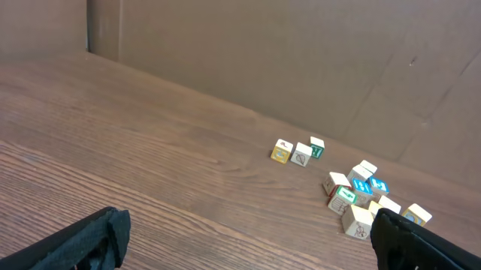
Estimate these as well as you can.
If I push the blue-faced cube located at x=361, y=188 from its left side, will it move toward the centre or away from the centre of the photo? away from the centre
If the right half of the photo were blacked out, could you still see the blue-faced cube located at x=361, y=188? no
